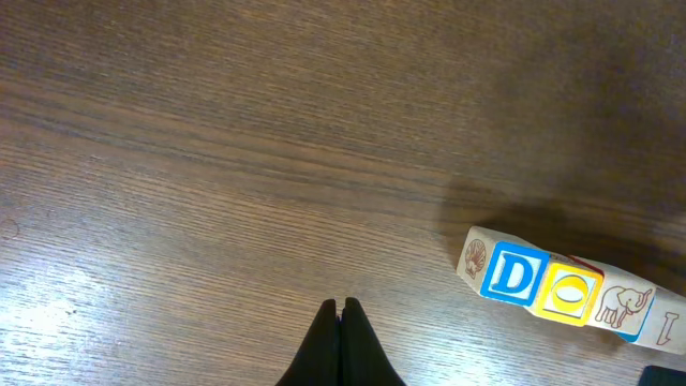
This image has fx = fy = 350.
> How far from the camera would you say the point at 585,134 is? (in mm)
about 196 millimetres
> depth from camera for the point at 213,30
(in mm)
about 175 millimetres
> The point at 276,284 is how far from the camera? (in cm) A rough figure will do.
about 20 centimetres
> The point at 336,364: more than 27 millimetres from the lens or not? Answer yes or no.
yes
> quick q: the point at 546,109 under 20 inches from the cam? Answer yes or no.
yes
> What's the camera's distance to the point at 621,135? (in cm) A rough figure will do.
about 20 centimetres
